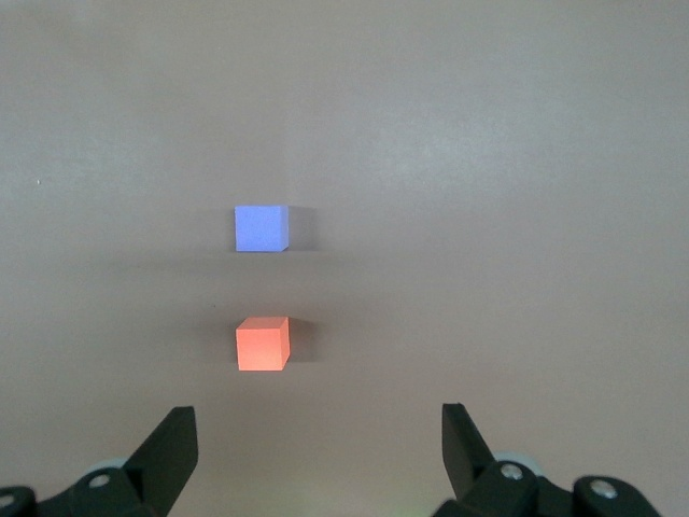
Query: Is moving the gripper left a move toward the orange block at x=264, y=345? Answer yes or no.
Result: yes
Query: From the camera's perspective, does the purple block at x=261, y=229 sit right or left of the hand?
Result: left
Query: Will moving the gripper forward by 6.9 inches undershoot the orange block at x=264, y=345 at the fingertips? Answer yes or no.
Result: yes
Query: With the orange block at x=264, y=345 as the fixed target, is the purple block at x=261, y=229 moved down or up in the image?
Result: down
